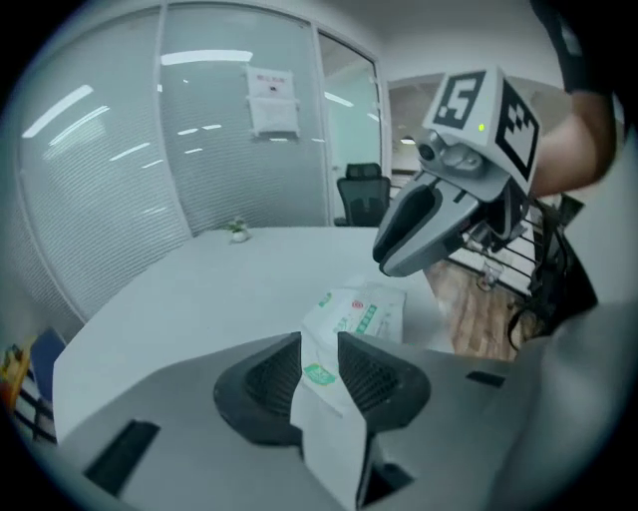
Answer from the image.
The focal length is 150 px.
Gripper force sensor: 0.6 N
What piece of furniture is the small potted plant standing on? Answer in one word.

Table

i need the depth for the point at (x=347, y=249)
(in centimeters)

44 centimeters

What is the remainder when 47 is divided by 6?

The remainder is 5, since 6 times 7 is 42.

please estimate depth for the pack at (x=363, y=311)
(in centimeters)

21 centimeters

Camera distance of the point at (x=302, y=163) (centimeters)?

103 centimeters

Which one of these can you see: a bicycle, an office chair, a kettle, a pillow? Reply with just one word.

Chair

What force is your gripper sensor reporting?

My gripper sensor is reporting a force of 0.6 N.

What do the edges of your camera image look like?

Dark and rounded, with fisheye distortion

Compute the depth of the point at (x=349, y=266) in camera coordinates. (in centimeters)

37 centimeters

